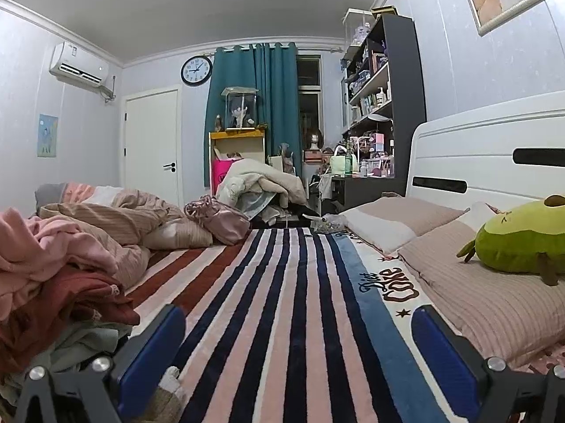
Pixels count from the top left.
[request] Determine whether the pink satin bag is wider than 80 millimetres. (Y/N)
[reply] Y.
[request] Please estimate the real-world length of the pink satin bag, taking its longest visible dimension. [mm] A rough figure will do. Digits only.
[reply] 272
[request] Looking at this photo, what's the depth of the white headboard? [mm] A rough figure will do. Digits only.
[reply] 846
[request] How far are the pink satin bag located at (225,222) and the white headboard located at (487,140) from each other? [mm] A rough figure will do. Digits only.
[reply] 1160
